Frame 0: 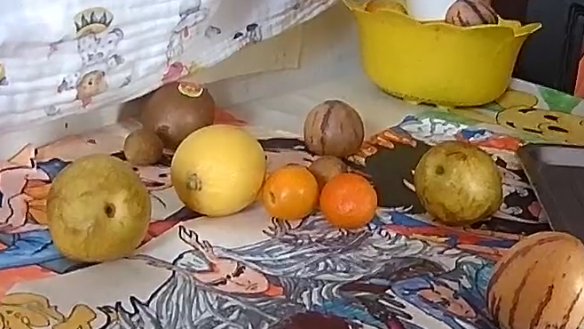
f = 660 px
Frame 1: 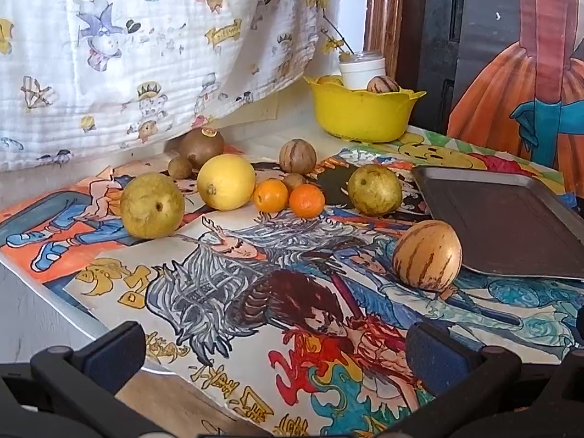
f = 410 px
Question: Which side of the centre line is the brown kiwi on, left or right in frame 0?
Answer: left

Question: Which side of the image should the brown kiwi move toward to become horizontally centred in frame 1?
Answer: right

